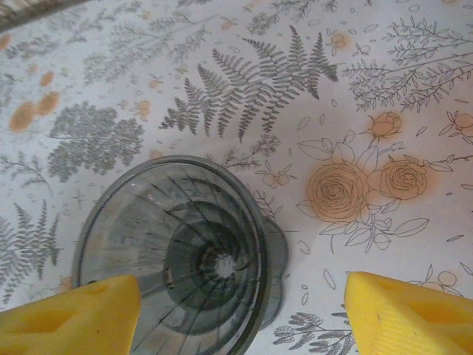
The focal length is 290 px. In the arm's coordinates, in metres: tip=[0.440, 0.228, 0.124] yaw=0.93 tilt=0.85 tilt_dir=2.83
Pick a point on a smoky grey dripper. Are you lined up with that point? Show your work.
Smoky grey dripper: pixel (178, 259)
Spot straight below the gripper: (264, 286)
Offset right in the picture ≈ -0.070 m
Offset up in the picture ≈ 0.017 m
Picture right, in the arm's axes = (cos(yaw), sin(yaw)) = (cos(0.93), sin(0.93)) = (0.598, 0.802)
Picture up, in the arm's axes = (-sin(yaw), cos(yaw)) = (-0.802, 0.598)
Move = offset right × picture right + offset up × picture up = -0.070 × (0.598, 0.802) + 0.017 × (-0.802, 0.598) = (-0.055, -0.046) m
Target = tip + move = (0.440, 0.228) + (-0.055, -0.046) = (0.385, 0.182) m
Distance to move = √((-0.055)² + (-0.046)²) = 0.072 m
Lined up (within 0.02 m)? 0.072 ≥ 0.02, so no
